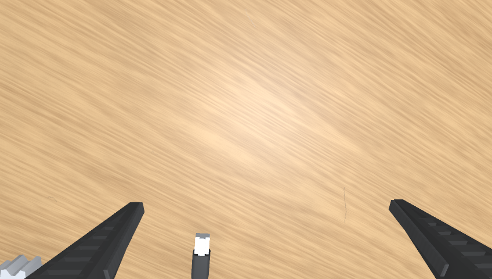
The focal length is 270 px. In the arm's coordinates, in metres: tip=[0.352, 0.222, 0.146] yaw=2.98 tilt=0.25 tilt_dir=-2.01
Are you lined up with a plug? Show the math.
Plug: at (201, 257)
Where the gripper would land: (241, 142)
Offset right in the image ≈ -0.035 m
Offset up in the image ≈ -0.092 m
Image right, in the arm's axes = (cos(yaw), sin(yaw)) = (cos(2.98), sin(2.98)) = (-0.987, 0.161)
Image up, in the arm's axes = (-sin(yaw), cos(yaw)) = (-0.161, -0.987)
Move = offset right * image right + offset up * image up = -0.035 * (-0.987, 0.161) + (-0.092) * (-0.161, -0.987) = (0.049, 0.085) m
Target = tip + move = (0.352, 0.222) + (0.049, 0.085) = (0.401, 0.307) m
Distance to move = sqrt(0.049^2 + 0.085^2) = 0.098 m
Lined up (within 0.02 m)? 0.098 >= 0.02, so no
